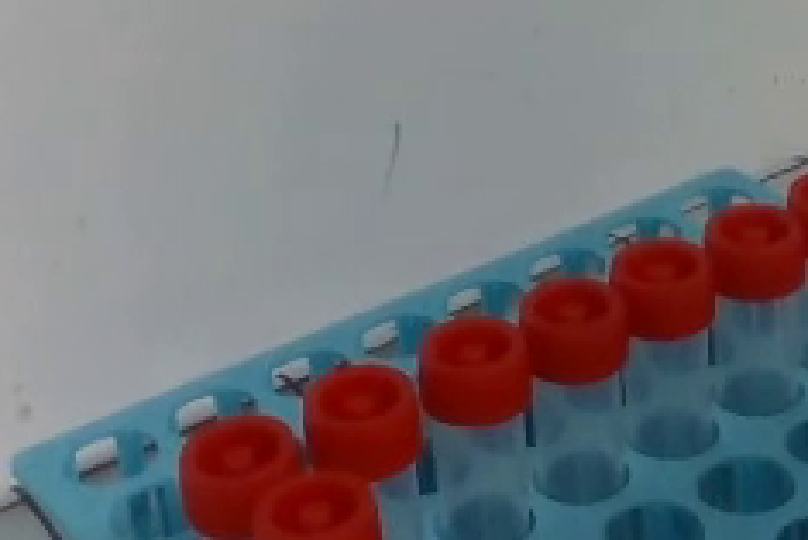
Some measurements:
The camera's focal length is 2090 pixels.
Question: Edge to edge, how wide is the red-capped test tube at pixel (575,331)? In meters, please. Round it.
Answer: About 0.02 meters.

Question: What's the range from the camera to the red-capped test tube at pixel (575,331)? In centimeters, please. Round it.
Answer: It's roughly 53 centimeters from the lens.

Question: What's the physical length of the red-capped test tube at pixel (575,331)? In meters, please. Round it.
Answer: Maybe 0.06 meters.

